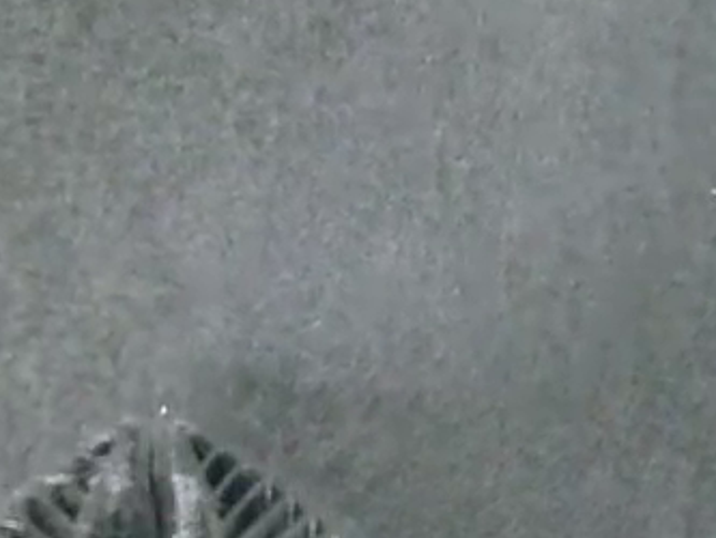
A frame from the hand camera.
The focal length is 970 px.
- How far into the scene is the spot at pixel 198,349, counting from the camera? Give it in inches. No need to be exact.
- About 5 in
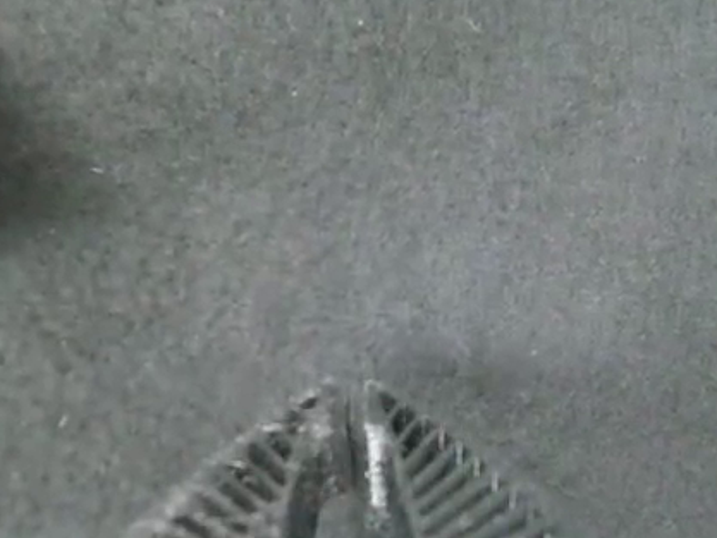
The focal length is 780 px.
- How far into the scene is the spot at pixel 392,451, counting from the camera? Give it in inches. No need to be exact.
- About 4 in
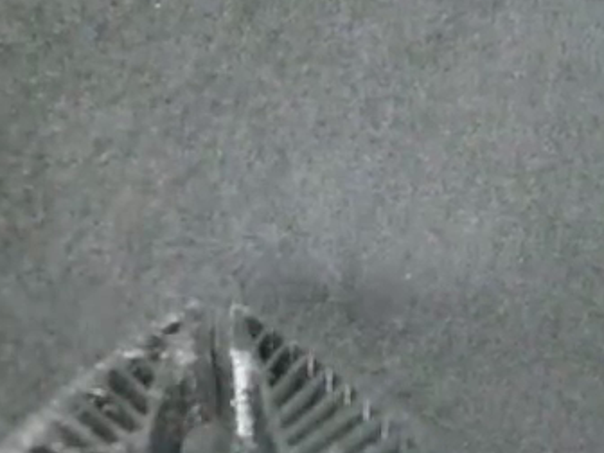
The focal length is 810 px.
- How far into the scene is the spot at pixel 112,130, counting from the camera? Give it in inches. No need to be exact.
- About 5 in
